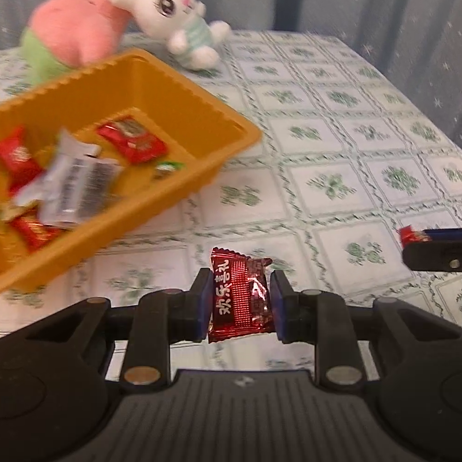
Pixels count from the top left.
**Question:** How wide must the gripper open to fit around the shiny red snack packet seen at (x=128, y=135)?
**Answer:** Approximately 3.6 cm.

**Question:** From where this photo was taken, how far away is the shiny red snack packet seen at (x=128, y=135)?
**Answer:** Approximately 32.8 cm.

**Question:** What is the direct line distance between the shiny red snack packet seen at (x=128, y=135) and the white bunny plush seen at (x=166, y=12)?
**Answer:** Approximately 21.0 cm.

